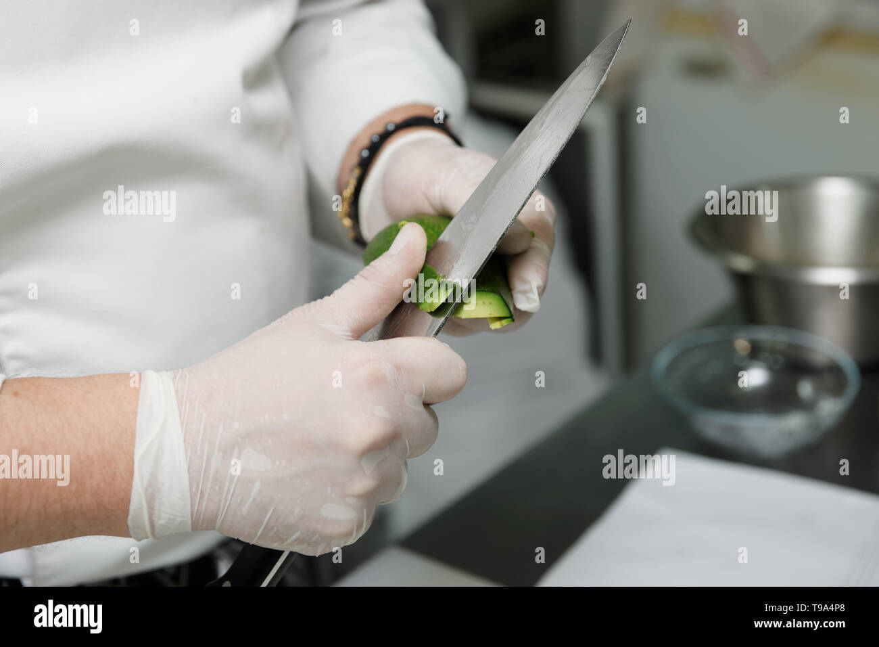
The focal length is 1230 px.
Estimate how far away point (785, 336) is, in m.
0.884
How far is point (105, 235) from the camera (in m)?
0.627
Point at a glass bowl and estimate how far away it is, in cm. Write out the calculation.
Pixel: (756, 386)
Edge pixels: (650, 376), (854, 395)
Span in pixels = √((854 − 650)² + (395 − 376)²) = 205 px
Real span ≈ 14.3 cm
Distance from the camera = focal length × real span ÷ span in pixels = 1230 × 14.3 ÷ 205 = 85.8 cm
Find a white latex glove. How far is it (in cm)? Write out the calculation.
Pixel: (295, 420)
Edge pixels: (131, 530), (429, 338)
Span in pixels = √((429 − 131)² + (530 − 338)²) = 354 px
Real span ≈ 15.9 cm
Distance from the camera = focal length × real span ÷ span in pixels = 1230 × 15.9 ÷ 354 = 55.2 cm
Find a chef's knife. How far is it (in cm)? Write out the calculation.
Pixel: (470, 240)
Edge pixels: (237, 584), (629, 20)
Span in pixels = √((629 − 237)² + (584 − 20)²) = 687 px
Real span ≈ 31.9 cm
Distance from the camera = focal length × real span ÷ span in pixels = 1230 × 31.9 ÷ 687 = 57.1 cm
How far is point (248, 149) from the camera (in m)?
0.681
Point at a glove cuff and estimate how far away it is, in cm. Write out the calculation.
Pixel: (158, 462)
Edge pixels: (158, 372), (158, 538)
Span in pixels = 538 − 372 = 166 px
Real span ≈ 7.3 cm
Distance from the camera = focal length × real span ÷ span in pixels = 1230 × 7.3 ÷ 166 = 54.1 cm
